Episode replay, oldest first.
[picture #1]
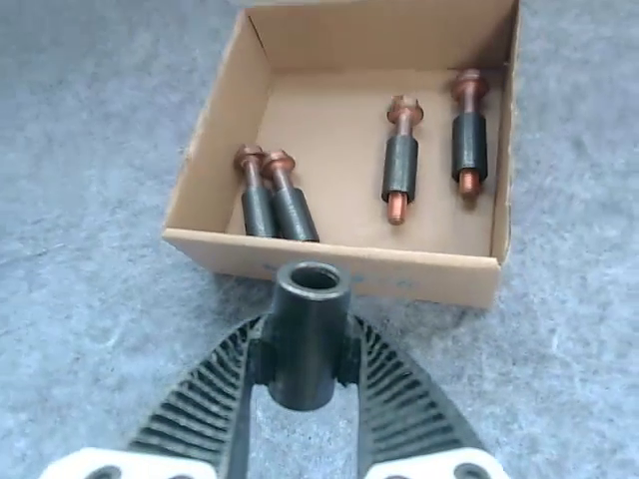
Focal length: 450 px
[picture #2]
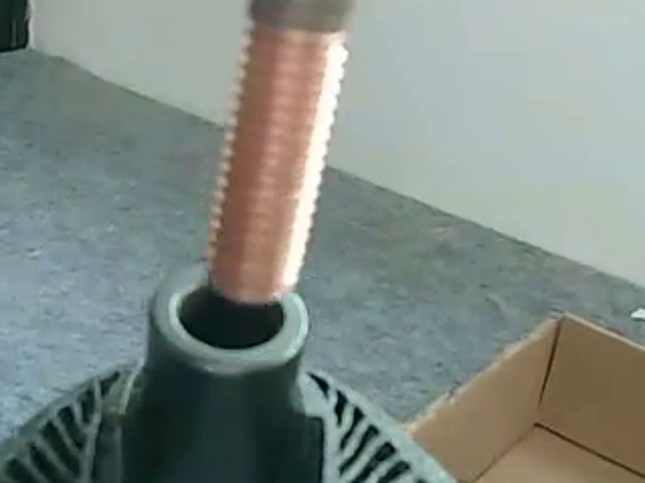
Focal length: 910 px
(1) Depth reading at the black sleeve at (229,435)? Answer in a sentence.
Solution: It's roughly 10.9 centimetres from the lens.
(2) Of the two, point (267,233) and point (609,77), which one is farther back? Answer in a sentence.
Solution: I think point (609,77).
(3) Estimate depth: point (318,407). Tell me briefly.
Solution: Roughly 11.6 centimetres from the viewpoint.
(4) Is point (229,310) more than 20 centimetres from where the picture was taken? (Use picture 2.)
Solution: No.
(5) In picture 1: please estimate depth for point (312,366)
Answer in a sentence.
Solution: Point (312,366) sits about 11.4 centimetres away.
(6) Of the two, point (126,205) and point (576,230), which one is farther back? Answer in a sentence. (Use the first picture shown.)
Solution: That would be point (126,205).
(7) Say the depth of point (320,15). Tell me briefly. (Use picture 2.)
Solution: Maybe 9.0 centimetres.
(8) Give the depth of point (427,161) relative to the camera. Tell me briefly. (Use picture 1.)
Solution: Looks like 25.6 centimetres.
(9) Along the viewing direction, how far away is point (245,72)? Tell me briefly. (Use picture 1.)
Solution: Maybe 27.6 centimetres.
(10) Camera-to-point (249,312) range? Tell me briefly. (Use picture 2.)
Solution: Roughly 10.9 centimetres.
